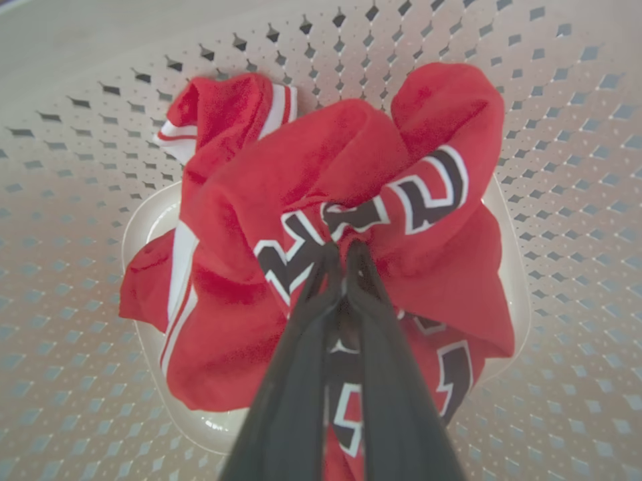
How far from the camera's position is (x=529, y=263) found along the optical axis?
0.696ft

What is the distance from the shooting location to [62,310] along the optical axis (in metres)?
0.173

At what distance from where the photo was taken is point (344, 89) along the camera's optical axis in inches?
6.64

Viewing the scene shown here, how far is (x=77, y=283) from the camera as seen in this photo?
183 millimetres

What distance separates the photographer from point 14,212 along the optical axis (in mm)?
152

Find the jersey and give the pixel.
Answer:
(327, 153)

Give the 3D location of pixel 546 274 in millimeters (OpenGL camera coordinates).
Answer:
(147, -23, -201)

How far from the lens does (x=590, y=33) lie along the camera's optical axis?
0.374 ft

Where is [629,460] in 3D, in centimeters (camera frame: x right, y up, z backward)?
(13.7, -9.9, -13.0)

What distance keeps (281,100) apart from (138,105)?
0.064m

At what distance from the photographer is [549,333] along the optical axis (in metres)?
0.203

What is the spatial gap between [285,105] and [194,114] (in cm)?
4.2

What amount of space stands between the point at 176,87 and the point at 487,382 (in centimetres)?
25.3

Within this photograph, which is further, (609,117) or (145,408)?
(145,408)

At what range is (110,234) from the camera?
202 mm

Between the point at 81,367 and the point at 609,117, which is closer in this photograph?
the point at 609,117

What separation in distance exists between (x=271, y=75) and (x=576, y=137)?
5.98 inches
